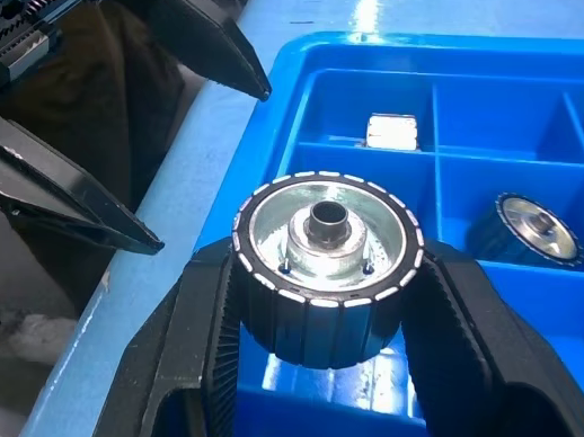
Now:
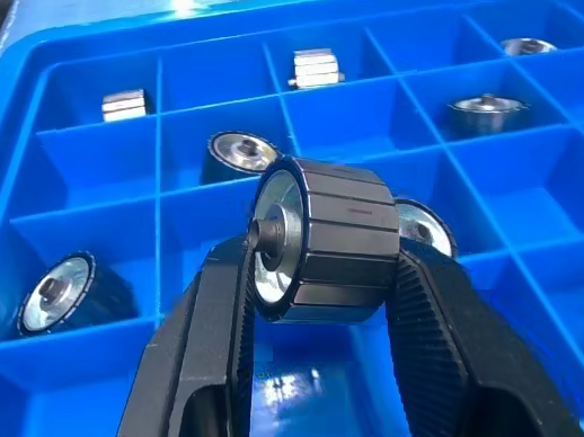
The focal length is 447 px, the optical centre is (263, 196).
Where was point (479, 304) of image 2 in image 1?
on the gripper
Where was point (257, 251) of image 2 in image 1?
on the gripper
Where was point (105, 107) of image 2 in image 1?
[371, 129]
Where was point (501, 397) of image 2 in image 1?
on the gripper
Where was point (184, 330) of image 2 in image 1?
on the gripper
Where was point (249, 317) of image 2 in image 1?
on the gripper
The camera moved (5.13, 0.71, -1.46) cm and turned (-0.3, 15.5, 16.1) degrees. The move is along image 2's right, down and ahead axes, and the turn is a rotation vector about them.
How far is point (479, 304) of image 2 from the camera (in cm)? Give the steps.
Same point in image 1: it moves with the camera, so can't triangulate
Estimated depth ≈ 7.0 cm
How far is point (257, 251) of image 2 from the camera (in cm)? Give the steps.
Same point in image 1: it moves with the camera, so can't triangulate
Estimated depth ≈ 9.9 cm
